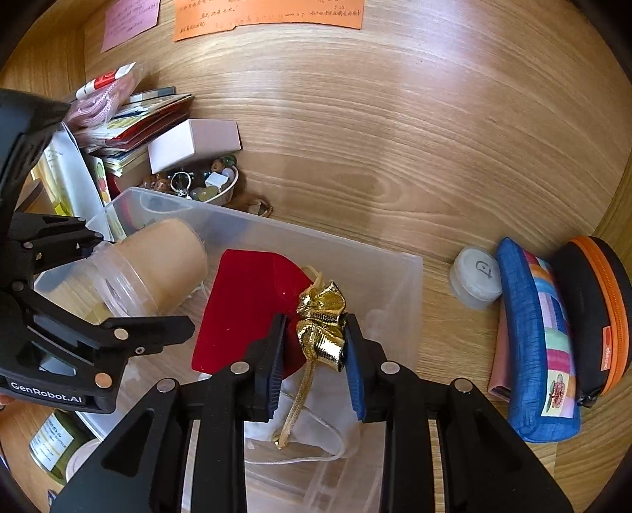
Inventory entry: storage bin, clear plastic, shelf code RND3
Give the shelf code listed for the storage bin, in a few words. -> RND3
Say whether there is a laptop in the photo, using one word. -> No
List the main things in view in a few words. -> Plastic bin, red pouch, gold ribbon, jars, zip cases, paper notes, gripper
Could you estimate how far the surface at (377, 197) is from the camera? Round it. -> 0.24m.
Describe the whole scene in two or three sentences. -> A black gripper reaches over a clear plastic bin holding a red pouch with a gold bow and a few other items. Two zippered cases and a small white round container sit to the right on a wood-grain surface. Stacked papers, a white box and small trinkets are at the upper left, with pink and orange handwritten notes above.
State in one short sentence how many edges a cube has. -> A cube has twelve edges.
